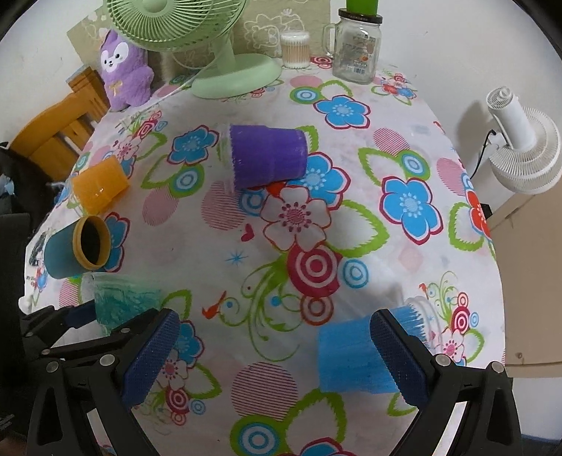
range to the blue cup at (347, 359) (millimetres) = 120
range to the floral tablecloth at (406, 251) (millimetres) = 203
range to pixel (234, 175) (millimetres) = 199
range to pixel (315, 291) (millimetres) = 195
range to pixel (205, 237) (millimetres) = 226
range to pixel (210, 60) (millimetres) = 407
